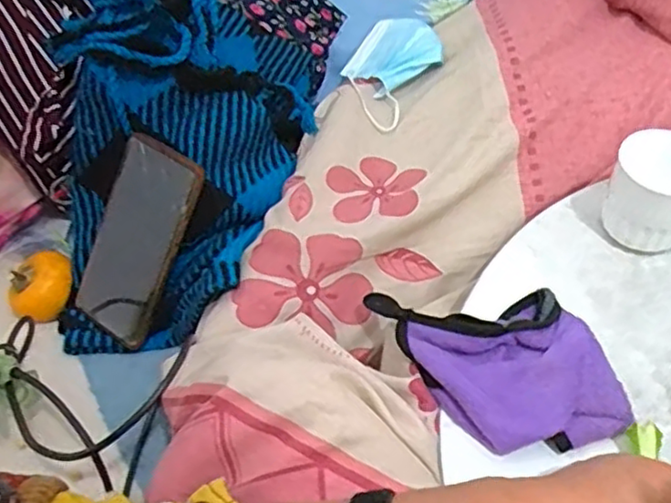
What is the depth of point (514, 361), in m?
0.421
